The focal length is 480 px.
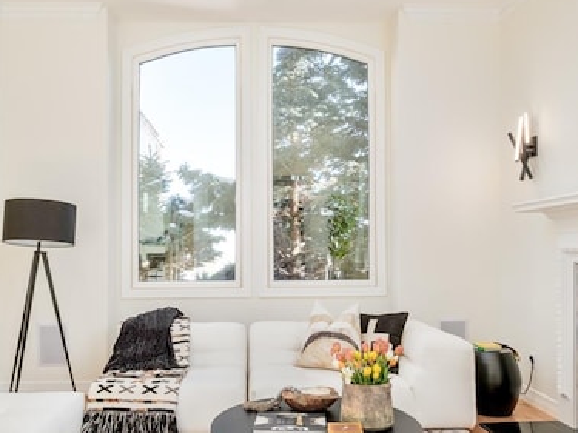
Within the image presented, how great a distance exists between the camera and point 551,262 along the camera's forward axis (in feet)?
11.4

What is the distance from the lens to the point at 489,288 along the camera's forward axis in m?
4.19

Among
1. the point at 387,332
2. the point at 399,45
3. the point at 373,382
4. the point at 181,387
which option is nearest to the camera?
the point at 373,382

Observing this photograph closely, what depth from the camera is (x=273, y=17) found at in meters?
4.47

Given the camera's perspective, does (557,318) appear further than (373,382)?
Yes

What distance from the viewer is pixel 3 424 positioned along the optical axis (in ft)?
7.40

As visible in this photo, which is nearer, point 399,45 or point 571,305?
point 571,305

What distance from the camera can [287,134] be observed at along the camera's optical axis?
14.9ft

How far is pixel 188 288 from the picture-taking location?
4275 mm

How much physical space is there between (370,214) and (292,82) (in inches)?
57.0

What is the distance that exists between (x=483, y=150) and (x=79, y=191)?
3556 mm

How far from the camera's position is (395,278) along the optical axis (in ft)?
13.8

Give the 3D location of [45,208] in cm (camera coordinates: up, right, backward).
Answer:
(5, -174, -340)

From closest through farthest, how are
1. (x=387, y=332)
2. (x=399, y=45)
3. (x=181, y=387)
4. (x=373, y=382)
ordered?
(x=373, y=382) < (x=181, y=387) < (x=387, y=332) < (x=399, y=45)

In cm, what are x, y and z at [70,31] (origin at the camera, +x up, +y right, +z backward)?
(159, -190, -426)

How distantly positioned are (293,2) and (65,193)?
2549 millimetres

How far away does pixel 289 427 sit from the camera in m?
2.13

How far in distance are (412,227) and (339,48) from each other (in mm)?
1818

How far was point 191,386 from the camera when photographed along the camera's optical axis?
3.01 meters

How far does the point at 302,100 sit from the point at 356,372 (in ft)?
9.92

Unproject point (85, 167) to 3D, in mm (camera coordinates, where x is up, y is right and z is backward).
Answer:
(416, -1767, -4163)

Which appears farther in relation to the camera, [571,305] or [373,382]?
[571,305]

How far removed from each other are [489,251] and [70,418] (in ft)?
11.5
